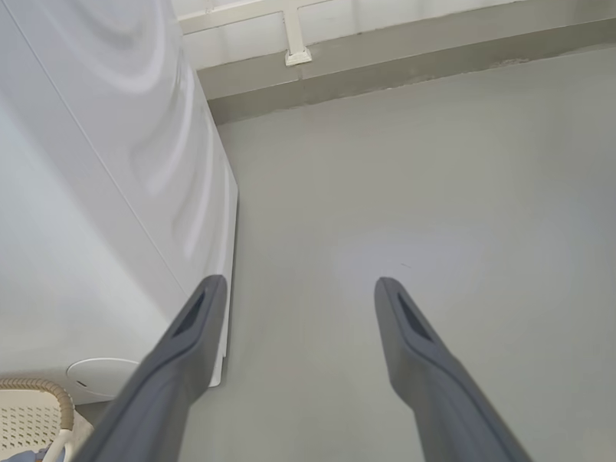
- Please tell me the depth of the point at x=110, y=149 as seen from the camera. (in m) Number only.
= 0.287
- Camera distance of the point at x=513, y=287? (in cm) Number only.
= 50.1
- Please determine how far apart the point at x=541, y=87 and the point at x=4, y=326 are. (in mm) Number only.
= 1012
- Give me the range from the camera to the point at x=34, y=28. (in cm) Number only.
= 21.7
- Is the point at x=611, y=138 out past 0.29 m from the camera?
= yes
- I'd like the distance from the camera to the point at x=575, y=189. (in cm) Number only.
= 60.2
